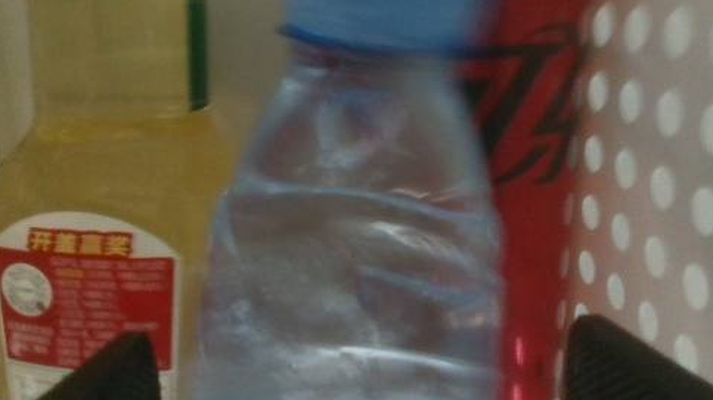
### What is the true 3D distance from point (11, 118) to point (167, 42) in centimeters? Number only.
5.5

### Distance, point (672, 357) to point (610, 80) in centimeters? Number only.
9.6

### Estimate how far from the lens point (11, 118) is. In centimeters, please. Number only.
21.0

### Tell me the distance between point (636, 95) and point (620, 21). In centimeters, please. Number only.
2.3

